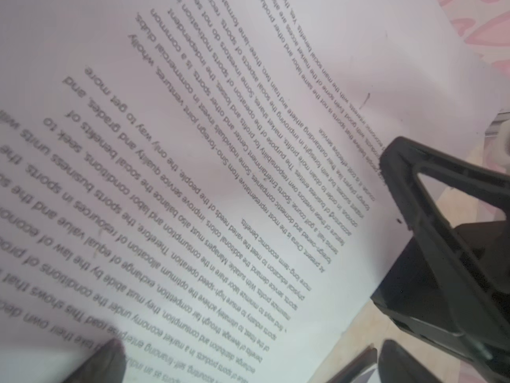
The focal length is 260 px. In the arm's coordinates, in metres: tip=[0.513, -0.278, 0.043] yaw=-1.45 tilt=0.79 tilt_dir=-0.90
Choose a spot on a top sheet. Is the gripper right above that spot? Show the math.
Top sheet: pixel (167, 152)
Where the gripper would land: (201, 321)
Gap right in the picture ≈ -0.013 m
Gap up in the picture ≈ 0.069 m
Picture right, in the arm's axes = (cos(yaw), sin(yaw)) = (cos(-1.45), sin(-1.45)) = (0.121, -0.993)
Picture up, in the arm's axes = (-sin(yaw), cos(yaw)) = (0.993, 0.121)
Move = gap right × picture right + gap up × picture up = -0.013 × (0.121, -0.993) + 0.069 × (0.993, 0.121) = (0.067, 0.021) m
New position = tip + move = (0.513, -0.278) + (0.067, 0.021) = (0.580, -0.257) m
Length of the move = √(0.067² + 0.021²) = 0.070 m
Lined up (within 0.02 m)? 0.070 ≥ 0.02, so no
